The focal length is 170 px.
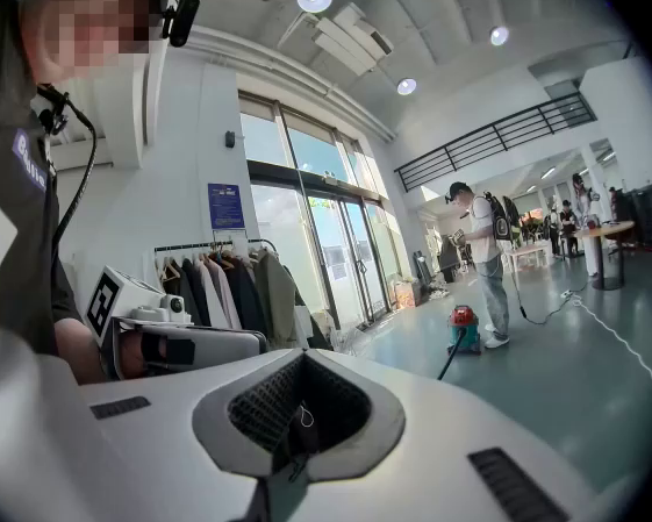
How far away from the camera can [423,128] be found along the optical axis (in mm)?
4220

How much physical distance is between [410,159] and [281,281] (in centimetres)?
559.8

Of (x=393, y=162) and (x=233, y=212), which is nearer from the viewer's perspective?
(x=233, y=212)

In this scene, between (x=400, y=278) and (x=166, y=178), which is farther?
(x=400, y=278)

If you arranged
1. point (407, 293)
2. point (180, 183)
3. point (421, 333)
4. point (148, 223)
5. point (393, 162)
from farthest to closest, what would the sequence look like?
point (393, 162) → point (407, 293) → point (421, 333) → point (180, 183) → point (148, 223)

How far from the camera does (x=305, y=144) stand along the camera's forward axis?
2.988m

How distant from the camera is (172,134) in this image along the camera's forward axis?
109.4 centimetres

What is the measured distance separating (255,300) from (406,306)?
3.425m

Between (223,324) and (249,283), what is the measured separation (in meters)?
0.289

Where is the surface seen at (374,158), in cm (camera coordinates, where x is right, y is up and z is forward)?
(133.2, 270.1, 423.3)

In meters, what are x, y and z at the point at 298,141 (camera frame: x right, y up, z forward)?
(-0.481, 2.250, 2.882)

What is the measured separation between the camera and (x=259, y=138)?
2.292m

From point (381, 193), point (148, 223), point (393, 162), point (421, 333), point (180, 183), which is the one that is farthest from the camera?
point (393, 162)

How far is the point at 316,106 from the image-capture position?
3073 mm

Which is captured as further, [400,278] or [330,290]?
[400,278]

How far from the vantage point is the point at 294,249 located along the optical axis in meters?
2.268

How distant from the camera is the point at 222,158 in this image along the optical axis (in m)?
1.436

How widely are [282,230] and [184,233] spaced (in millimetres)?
1234

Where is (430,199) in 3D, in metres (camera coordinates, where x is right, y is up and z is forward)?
(2.979, 1.733, 4.493)

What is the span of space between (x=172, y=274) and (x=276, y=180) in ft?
6.166

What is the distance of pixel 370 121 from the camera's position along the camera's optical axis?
4006mm

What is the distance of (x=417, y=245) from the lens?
4.750 m

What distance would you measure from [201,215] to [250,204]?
0.489 m
